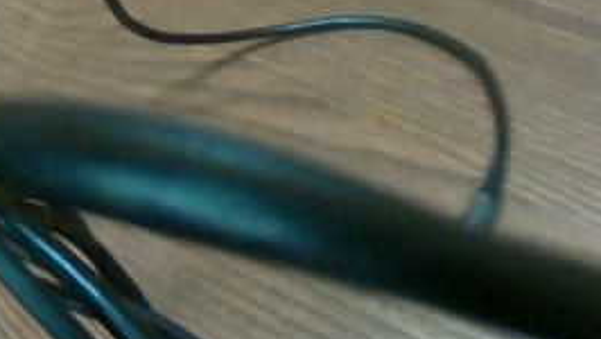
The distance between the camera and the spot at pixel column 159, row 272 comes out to 0.29 m.
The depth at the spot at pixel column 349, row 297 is 0.27 m.
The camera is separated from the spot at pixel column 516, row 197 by 0.28 m.
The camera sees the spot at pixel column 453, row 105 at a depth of 0.31 m.
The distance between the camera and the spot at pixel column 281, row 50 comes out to 0.35 m.
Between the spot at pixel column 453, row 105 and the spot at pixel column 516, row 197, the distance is 0.05 m.
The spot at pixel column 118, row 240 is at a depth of 0.30 m.
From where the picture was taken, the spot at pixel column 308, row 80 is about 0.34 m away.
